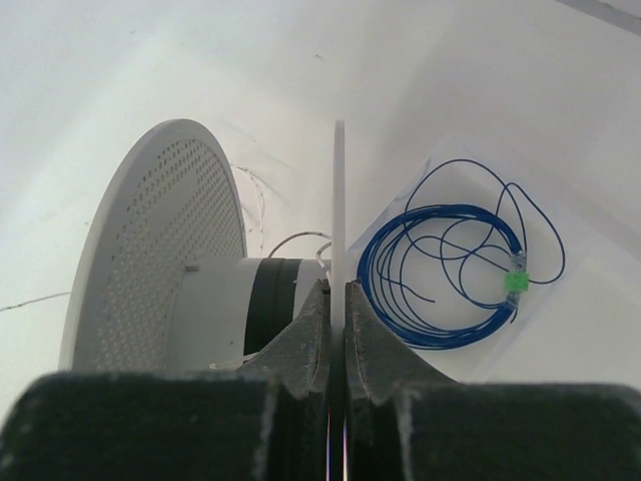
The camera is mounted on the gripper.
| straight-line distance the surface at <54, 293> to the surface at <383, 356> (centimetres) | 45.2 |
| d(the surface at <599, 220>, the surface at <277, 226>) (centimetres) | 29.5 |
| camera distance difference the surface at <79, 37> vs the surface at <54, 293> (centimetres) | 7.5 |
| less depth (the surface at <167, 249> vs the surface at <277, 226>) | surface at <167, 249> |
